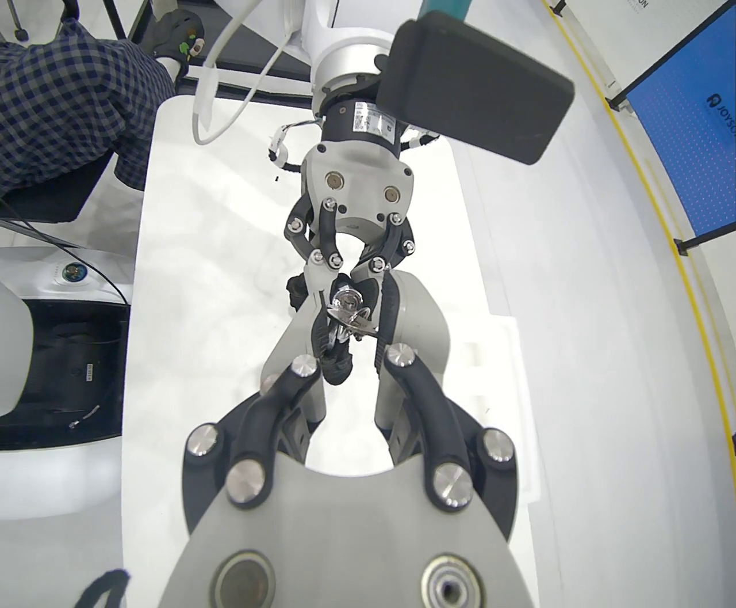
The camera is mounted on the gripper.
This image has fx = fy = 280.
Tell me the distance from the viewpoint to pixel 194,10. Use a full sentence.
Measured from the camera, pixel 194,10 is 80.9 cm away.

camera to pixel 448,422 distance pls
Use a full sentence.
The scene depth at pixel 448,422 is 6.8 cm.

Which is the closer of the two, pixel 486,213 or pixel 148,451? Use a full sentence.
Between pixel 486,213 and pixel 148,451, the lens is nearest to pixel 148,451.

Need the camera-distance difference: pixel 560,303 minus pixel 440,424. Use a full sentence.
The additional distance from the camera to pixel 560,303, beyond pixel 440,424, is 137.9 cm.

